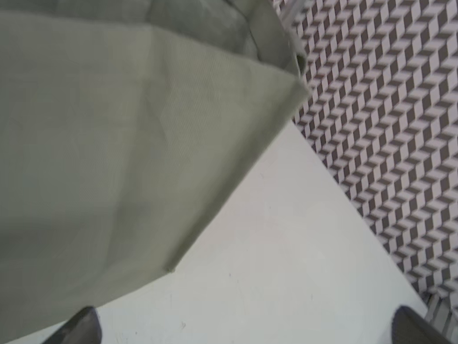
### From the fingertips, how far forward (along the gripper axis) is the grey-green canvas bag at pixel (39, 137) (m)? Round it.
0.05 m

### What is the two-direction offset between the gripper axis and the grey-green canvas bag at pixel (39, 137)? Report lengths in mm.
left 77 mm, up 30 mm

